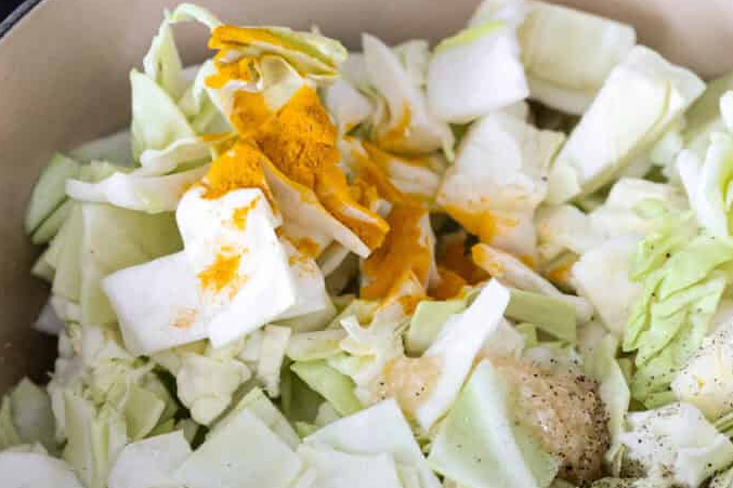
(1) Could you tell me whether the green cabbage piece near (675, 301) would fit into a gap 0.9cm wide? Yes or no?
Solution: No.
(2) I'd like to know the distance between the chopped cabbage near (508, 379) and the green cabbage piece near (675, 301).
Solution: 4.4cm.
